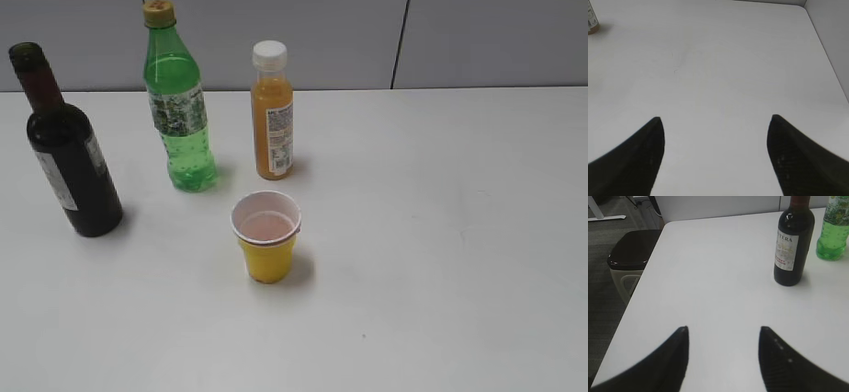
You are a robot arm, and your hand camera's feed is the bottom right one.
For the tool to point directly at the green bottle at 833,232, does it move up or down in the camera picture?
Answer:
up
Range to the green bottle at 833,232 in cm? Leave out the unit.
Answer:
44.6
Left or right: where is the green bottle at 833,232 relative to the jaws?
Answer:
right
